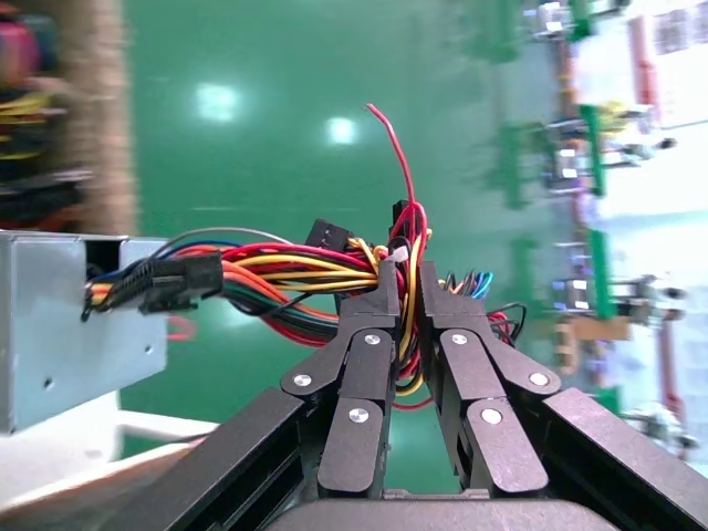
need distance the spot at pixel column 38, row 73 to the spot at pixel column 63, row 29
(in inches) 1.3 in
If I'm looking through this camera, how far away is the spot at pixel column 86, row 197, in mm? 288 mm
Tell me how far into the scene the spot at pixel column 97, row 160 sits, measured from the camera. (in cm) 29.4 cm
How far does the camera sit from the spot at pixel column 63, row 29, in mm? 279 mm
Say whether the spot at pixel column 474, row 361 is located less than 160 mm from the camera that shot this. yes
